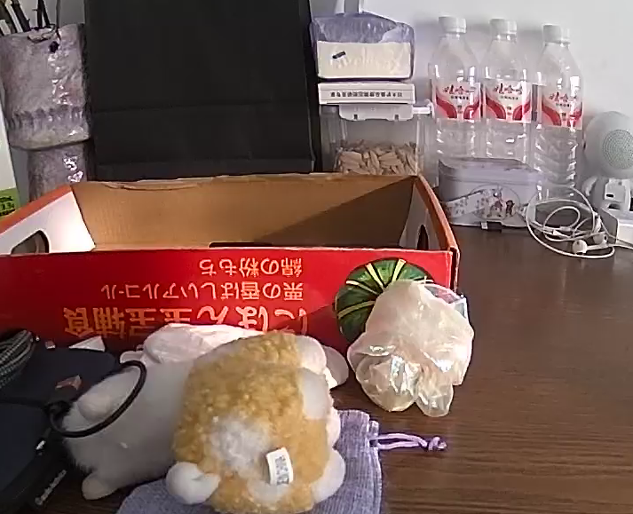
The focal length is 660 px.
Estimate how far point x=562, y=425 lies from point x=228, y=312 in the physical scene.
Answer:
Somewhere around 20.1 centimeters.
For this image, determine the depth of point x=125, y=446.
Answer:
Somewhere near 25.5 centimeters.
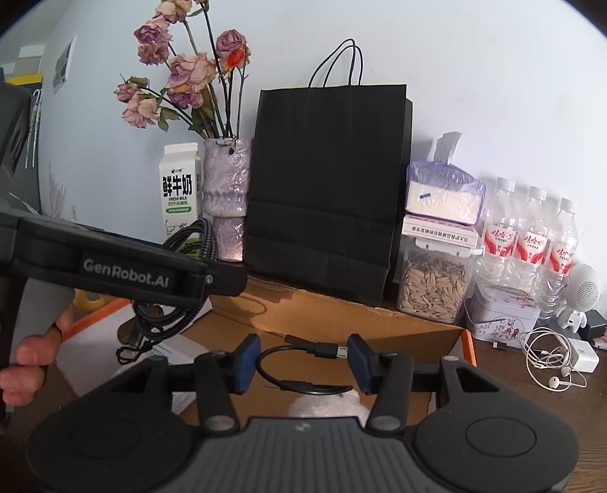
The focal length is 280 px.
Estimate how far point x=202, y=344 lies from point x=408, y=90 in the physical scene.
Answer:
Somewhere around 49.6 centimeters.
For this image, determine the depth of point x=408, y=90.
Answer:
Somewhere near 38.1 centimeters.
